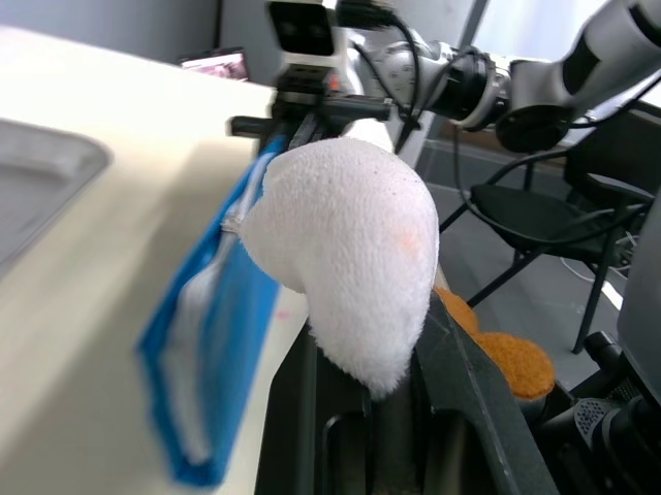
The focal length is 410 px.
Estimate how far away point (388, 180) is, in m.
0.07
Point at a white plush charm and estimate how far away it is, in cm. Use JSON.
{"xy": [341, 227], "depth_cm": 6.4}
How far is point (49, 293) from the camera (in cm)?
21.7
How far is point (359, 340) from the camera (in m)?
0.06
